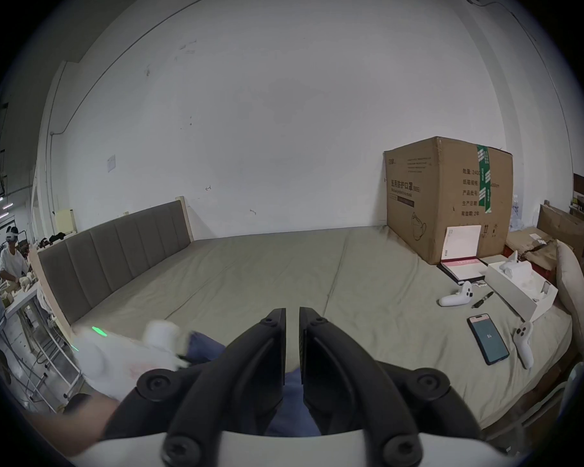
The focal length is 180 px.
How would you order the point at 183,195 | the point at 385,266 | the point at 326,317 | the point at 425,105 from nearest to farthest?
the point at 326,317
the point at 385,266
the point at 425,105
the point at 183,195

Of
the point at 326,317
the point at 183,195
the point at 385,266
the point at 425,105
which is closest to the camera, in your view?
the point at 326,317

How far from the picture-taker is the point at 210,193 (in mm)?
1272

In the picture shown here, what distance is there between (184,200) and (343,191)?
4.024ft

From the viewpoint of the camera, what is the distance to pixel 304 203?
3.957 feet

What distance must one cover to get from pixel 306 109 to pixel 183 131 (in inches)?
38.24

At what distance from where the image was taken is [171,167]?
49.00 inches

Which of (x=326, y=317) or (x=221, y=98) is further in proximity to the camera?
(x=221, y=98)

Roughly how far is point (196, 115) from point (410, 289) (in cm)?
166.9

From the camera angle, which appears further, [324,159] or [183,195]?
[183,195]

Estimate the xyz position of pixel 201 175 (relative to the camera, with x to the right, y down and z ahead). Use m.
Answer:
(-0.687, -0.440, 1.238)

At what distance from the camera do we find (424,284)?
1.608 feet

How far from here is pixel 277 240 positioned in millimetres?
1108

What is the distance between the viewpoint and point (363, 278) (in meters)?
0.60

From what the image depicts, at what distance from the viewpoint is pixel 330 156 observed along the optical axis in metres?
1.09

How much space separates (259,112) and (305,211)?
75.9 cm

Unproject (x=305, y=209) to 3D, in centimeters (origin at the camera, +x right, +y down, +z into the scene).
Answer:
(9.4, -16.2, 121.6)

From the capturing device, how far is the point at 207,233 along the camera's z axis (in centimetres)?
137.3

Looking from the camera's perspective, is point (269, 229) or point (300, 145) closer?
point (300, 145)

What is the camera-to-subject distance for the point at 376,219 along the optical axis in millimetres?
1166

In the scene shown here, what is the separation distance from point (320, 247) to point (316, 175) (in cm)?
49.6

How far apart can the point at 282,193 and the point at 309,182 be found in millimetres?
197

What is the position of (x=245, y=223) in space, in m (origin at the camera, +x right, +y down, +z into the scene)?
(-0.339, -0.071, 1.303)
